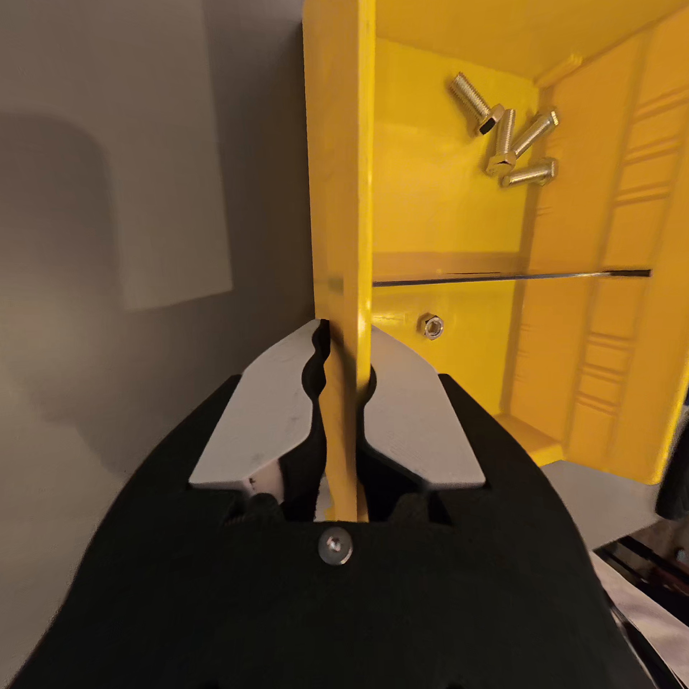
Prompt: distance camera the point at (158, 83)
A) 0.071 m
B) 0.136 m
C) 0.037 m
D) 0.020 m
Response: B) 0.136 m

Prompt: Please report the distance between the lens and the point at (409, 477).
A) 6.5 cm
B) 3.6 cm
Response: A) 6.5 cm

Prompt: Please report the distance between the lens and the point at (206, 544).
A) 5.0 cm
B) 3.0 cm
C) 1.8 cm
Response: A) 5.0 cm

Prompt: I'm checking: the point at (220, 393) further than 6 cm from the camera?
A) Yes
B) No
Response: A) Yes

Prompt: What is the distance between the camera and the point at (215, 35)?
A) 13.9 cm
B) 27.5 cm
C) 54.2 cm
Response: A) 13.9 cm

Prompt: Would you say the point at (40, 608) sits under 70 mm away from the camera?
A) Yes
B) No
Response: B) No

